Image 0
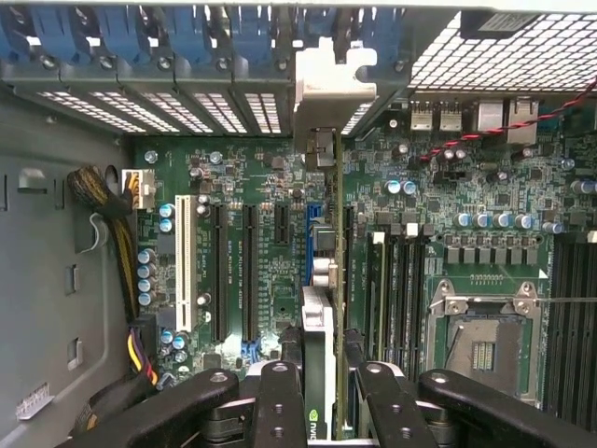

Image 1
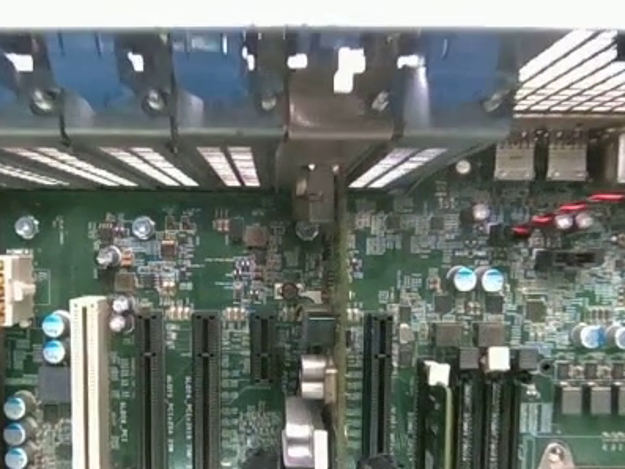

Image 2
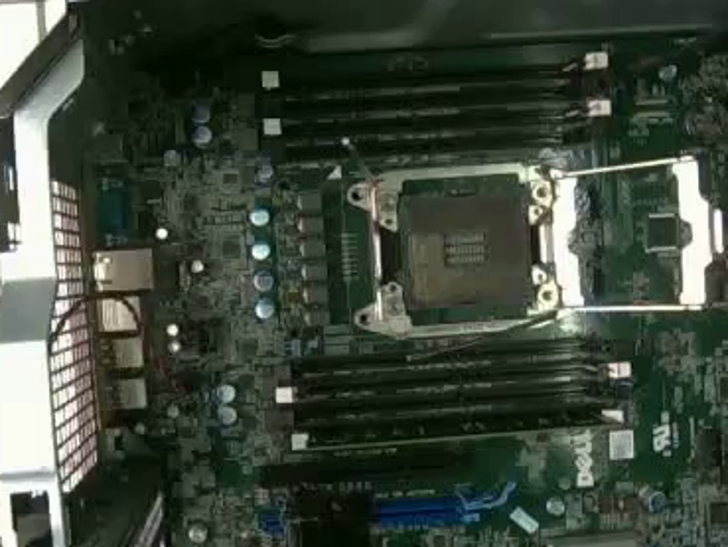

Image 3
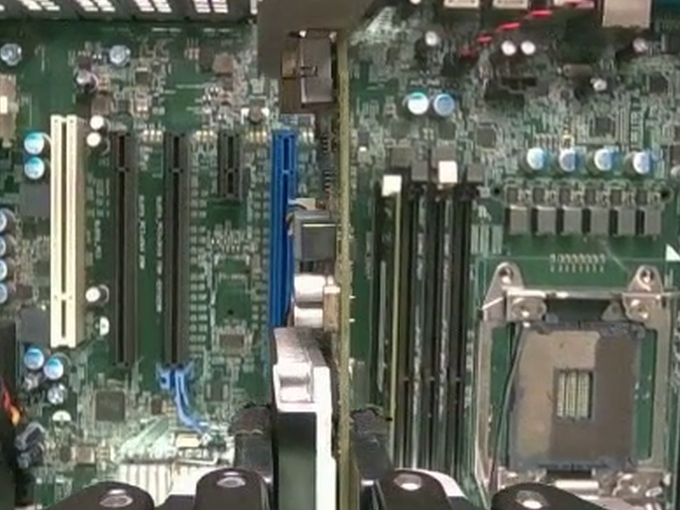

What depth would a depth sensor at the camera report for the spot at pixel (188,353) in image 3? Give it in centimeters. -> approximately 26.5 centimetres
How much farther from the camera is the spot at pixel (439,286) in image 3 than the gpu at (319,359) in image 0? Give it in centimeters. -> 14.2 centimetres
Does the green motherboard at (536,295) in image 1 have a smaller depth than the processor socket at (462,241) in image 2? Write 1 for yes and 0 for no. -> 1
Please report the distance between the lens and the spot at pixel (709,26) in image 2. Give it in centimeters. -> approximately 35.9 centimetres
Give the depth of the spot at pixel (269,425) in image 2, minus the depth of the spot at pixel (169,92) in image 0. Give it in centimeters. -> 20.9 centimetres
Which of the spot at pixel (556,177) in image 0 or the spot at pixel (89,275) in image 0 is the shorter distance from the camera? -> the spot at pixel (89,275) in image 0
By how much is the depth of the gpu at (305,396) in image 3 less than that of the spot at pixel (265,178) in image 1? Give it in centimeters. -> 4.9 centimetres
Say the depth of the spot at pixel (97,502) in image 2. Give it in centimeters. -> approximately 28.0 centimetres
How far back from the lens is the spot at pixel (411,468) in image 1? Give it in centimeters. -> approximately 22.3 centimetres
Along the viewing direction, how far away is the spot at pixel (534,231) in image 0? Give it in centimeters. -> approximately 24.2 centimetres
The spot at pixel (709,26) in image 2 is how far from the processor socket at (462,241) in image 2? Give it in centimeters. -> approximately 14.3 centimetres
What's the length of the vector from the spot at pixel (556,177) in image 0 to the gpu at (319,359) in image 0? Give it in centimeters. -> approximately 21.2 centimetres
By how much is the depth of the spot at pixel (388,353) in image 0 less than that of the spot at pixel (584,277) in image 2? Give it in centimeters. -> 11.3 centimetres
